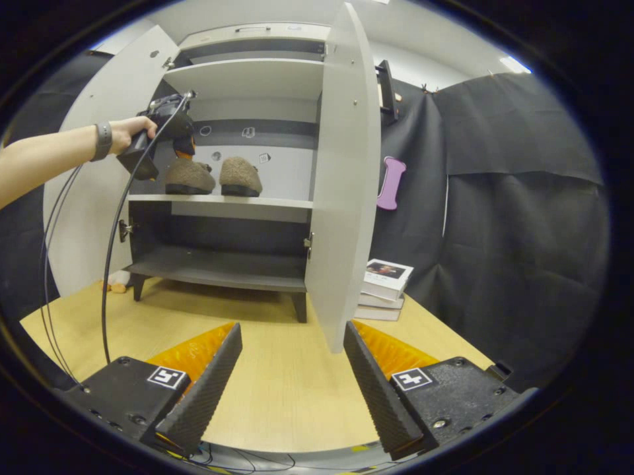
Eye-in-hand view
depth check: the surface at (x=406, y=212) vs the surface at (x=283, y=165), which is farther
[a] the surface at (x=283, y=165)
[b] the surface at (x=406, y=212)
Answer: [b]
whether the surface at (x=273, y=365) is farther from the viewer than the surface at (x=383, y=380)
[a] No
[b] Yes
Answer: [b]
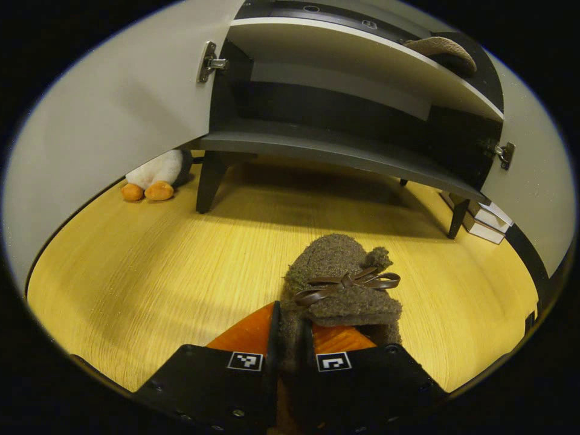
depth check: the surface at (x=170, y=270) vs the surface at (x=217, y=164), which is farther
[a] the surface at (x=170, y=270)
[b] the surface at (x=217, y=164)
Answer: [b]
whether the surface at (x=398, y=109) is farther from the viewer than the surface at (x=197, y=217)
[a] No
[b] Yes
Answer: [b]
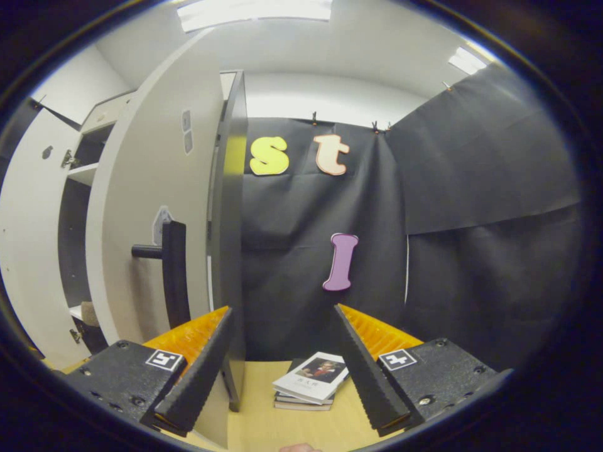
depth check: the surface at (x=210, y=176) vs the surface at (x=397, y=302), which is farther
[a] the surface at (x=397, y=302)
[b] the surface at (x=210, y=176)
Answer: [a]
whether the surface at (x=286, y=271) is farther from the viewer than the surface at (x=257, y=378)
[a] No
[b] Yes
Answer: [b]
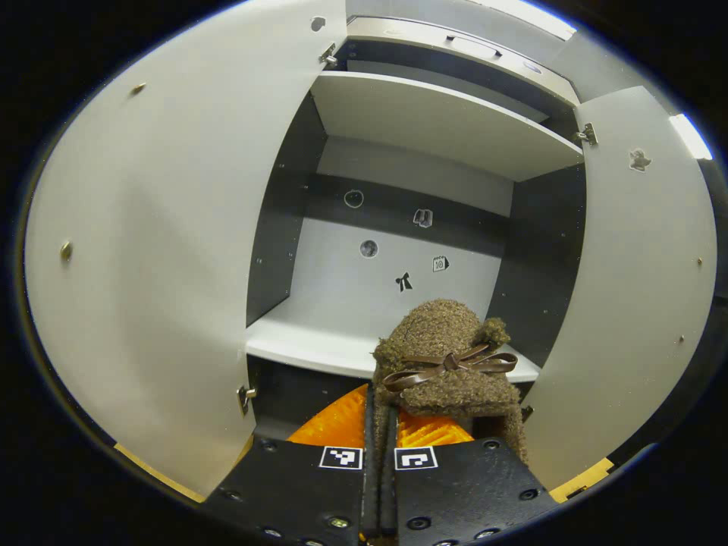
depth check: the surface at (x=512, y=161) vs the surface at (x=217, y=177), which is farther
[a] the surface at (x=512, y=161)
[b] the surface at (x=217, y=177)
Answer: [a]
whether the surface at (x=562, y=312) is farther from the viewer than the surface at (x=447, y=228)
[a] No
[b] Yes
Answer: [a]
